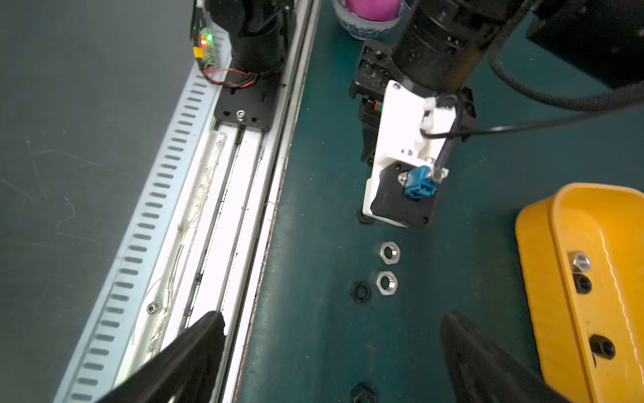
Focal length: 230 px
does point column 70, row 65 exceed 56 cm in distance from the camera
no

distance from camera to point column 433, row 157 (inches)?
6.2 in

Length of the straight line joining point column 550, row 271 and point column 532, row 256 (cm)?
2.7 cm

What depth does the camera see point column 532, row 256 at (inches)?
11.2 in

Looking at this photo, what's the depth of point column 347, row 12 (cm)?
31.2 cm

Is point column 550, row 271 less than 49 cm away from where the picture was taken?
yes

